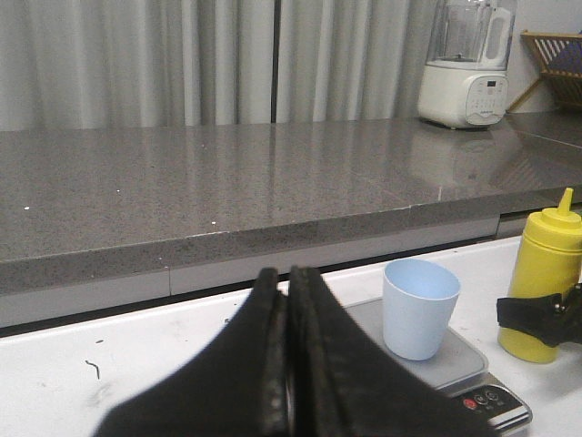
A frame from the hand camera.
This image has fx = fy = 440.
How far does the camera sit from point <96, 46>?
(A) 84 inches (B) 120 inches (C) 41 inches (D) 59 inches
(C)
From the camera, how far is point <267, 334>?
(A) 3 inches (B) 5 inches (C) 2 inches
(A)
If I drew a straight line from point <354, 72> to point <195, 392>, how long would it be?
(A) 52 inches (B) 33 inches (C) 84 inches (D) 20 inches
(A)
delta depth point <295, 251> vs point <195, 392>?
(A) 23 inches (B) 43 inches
(A)
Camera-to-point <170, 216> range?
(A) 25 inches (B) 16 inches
(A)
